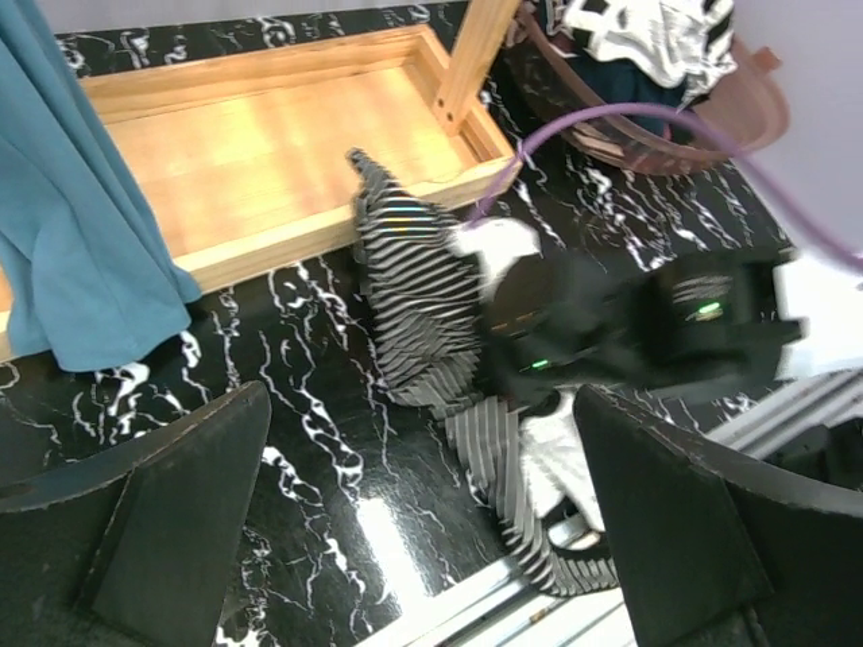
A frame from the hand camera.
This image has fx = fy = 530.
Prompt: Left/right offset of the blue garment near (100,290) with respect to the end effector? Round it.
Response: 10 inches to the left

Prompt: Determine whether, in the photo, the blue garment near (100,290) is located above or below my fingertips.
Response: above

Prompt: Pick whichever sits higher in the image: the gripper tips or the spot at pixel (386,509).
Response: the gripper tips

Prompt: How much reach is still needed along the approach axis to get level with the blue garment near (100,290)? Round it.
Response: 8 inches

